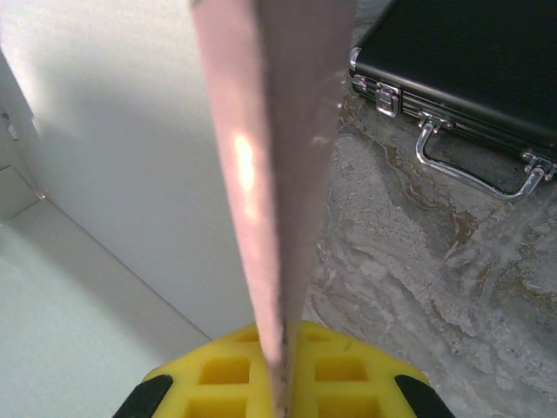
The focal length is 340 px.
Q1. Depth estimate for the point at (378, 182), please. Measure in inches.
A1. 13.5 inches

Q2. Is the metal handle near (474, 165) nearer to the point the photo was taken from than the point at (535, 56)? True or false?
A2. False

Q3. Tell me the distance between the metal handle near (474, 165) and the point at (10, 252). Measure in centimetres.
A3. 35.1 centimetres

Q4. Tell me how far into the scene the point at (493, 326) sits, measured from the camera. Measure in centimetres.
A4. 26.8 centimetres

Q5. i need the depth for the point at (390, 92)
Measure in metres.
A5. 0.322 metres

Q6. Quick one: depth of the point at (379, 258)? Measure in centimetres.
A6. 31.4 centimetres

